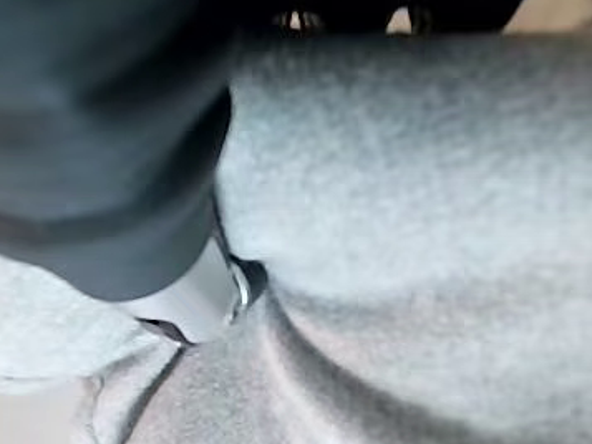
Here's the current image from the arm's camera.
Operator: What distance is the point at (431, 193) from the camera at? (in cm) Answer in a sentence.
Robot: Along the camera's viewing axis, the point at (431, 193) is 9 cm out.
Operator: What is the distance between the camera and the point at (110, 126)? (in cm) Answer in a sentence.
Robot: The point at (110, 126) appears at a camera distance of 6 cm.
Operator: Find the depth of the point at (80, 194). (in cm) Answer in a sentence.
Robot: The depth of the point at (80, 194) is 7 cm.
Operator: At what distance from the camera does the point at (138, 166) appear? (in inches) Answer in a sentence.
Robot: The point at (138, 166) lies at roughly 3 in from the camera.
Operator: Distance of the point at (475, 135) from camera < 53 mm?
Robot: Nope
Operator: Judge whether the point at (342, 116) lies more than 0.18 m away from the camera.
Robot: Nope
